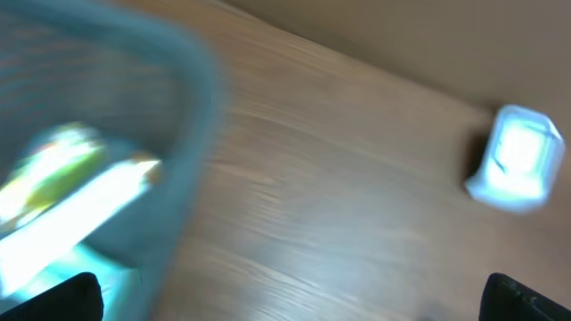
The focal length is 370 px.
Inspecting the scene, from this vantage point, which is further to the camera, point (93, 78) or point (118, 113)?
point (118, 113)

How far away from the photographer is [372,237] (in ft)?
1.783

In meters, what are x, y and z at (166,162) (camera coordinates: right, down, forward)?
(-0.160, 0.003, 0.495)

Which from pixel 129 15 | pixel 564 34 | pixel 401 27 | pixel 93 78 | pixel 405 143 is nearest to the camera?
pixel 129 15

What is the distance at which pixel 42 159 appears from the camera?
43.9 cm

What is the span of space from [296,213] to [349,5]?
32.6 centimetres

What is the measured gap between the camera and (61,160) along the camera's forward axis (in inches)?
17.63

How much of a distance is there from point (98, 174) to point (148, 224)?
96 millimetres

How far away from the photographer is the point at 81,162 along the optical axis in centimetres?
46.6

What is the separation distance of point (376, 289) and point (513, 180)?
0.255 metres

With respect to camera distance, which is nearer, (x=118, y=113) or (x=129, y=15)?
(x=129, y=15)

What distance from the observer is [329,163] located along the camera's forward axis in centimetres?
57.1

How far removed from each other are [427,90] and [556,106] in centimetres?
19.6

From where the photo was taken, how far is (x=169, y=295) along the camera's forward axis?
0.483 metres

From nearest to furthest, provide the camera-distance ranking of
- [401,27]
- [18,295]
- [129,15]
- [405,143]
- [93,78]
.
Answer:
[129,15]
[93,78]
[18,295]
[401,27]
[405,143]

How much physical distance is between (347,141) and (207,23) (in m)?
0.307

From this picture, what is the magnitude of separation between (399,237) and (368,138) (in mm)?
160

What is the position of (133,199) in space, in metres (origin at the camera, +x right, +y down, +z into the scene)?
(-0.200, 0.051, 0.483)

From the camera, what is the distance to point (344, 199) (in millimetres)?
556

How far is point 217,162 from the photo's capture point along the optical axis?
54.7cm

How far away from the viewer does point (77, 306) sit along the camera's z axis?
0.085 meters

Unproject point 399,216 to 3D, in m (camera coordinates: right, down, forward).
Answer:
(0.173, 0.085, 0.559)

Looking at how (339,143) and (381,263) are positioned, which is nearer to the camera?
(381,263)
